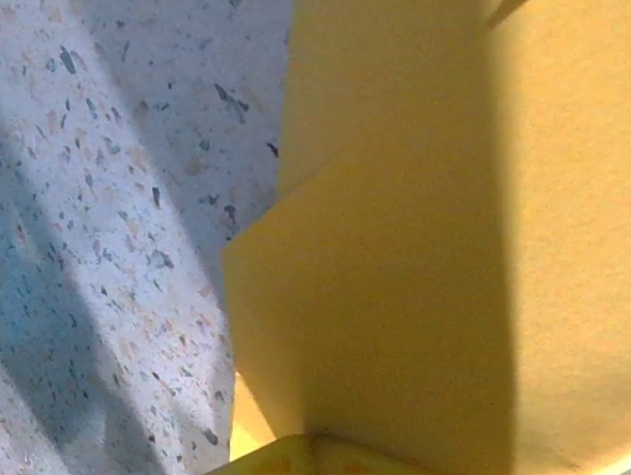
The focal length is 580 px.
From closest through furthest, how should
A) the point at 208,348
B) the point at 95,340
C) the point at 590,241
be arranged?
the point at 590,241 < the point at 208,348 < the point at 95,340

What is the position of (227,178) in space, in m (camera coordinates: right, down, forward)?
(-0.013, -0.009, 0.085)

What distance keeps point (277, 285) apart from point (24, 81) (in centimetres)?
7.0

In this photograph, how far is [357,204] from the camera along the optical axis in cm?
7.0

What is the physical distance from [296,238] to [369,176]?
1.6 cm

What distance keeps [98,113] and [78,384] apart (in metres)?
0.075

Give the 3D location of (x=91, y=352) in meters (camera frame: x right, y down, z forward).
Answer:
(-0.052, 0.027, 0.132)

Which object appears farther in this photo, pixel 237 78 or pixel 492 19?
pixel 237 78

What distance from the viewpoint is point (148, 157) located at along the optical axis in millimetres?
95

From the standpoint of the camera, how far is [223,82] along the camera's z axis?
0.262 feet

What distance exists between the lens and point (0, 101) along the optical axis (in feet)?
0.398

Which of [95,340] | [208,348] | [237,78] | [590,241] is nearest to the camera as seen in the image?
[590,241]

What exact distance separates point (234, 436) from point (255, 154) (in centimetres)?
5.4

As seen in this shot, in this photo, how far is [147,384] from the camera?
0.120 meters

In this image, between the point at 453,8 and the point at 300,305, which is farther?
the point at 300,305

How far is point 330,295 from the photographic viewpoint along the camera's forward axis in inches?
3.04

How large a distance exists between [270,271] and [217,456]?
1.93 inches

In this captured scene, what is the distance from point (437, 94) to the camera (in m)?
0.059

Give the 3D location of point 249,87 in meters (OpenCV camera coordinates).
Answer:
(-0.009, -0.020, 0.077)

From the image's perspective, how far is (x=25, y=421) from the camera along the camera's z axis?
0.176 metres

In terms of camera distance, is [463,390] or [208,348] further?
[208,348]

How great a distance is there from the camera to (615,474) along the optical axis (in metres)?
0.061
